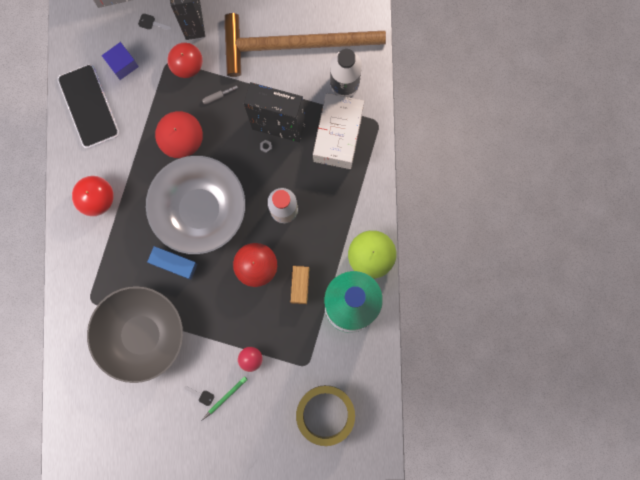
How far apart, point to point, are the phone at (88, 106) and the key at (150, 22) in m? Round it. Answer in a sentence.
The phone at (88, 106) and the key at (150, 22) sit about 0.2 meters from each other.

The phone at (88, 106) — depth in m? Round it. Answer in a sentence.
The range from the camera to the phone at (88, 106) is 1.7 meters.

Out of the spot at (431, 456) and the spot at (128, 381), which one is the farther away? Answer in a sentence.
For the spot at (431, 456) versus the spot at (128, 381), the deeper object is the spot at (431, 456).

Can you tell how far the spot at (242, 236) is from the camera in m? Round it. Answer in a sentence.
In this image, the depth of the spot at (242, 236) is roughly 1.7 meters.

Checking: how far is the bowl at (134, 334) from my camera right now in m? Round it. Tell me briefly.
The camera depth at the bowl at (134, 334) is 1.7 meters.

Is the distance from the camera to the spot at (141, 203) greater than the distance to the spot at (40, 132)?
no

